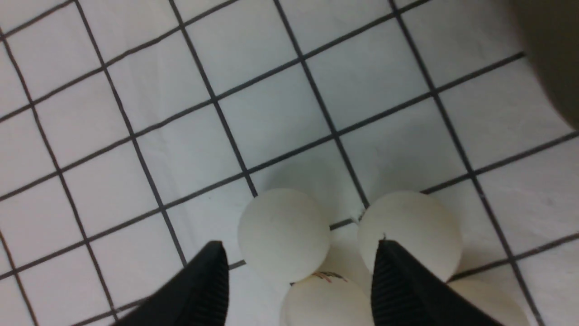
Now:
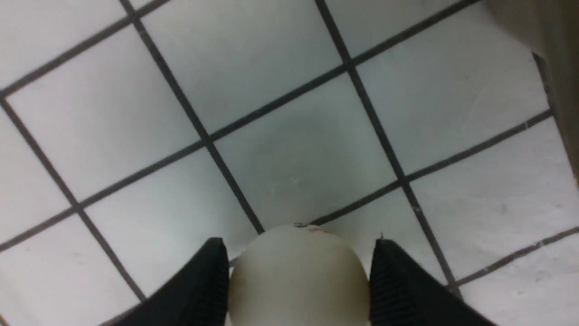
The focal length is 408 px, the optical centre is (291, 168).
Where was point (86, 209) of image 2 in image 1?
[249, 177]
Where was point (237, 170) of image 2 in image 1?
[353, 158]
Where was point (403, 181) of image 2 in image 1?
[471, 174]
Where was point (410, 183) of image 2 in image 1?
[477, 176]
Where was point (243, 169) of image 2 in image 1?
[357, 157]
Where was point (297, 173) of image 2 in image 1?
[394, 163]
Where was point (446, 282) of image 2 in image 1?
[505, 256]
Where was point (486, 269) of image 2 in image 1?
[538, 249]
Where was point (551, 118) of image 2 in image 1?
out of view
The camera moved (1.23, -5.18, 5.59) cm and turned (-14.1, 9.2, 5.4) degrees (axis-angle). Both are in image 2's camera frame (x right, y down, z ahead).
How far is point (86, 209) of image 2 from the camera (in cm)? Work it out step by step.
In image 1: (249, 177)
Lens distortion: small
Corrected for the turn = (249, 177) rotated by (14.1, -9.2, -5.4) degrees = (175, 81)
Parallax in y = 81 - 209 = -128 px
Pixels from centre = 81 - 168 = -87 px
Depth = (focal length * move down - pixels from centre * move ahead) / parallax = (408 * (-5.18) - (-87) * 5.59) / (-128) = (-2113.44 - (-486.33)) / (-128) = -1627.11 / (-128) = 12.7 cm
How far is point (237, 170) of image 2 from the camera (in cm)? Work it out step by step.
In image 1: (353, 158)
Lens distortion: small
Corrected for the turn = (353, 158) rotated by (14.1, -9.2, -5.4) degrees = (282, 53)
Parallax in y = 53 - 170 = -117 px
Pixels from centre = 53 - 168 = -115 px
Depth = (focal length * move down - pixels from centre * move ahead) / parallax = (408 * (-5.18) - (-115) * 5.59) / (-117) = (-2113.44 - (-642.85)) / (-117) = -1470.59 / (-117) = 12.6 cm
